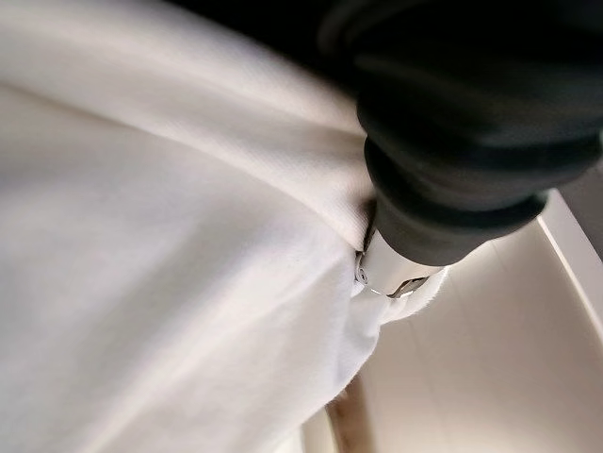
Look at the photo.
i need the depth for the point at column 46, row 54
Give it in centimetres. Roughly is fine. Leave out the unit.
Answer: 8
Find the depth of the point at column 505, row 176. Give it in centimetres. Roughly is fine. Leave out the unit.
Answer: 5
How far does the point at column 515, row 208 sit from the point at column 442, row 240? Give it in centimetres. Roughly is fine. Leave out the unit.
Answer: 2
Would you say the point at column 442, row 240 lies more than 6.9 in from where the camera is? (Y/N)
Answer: N.
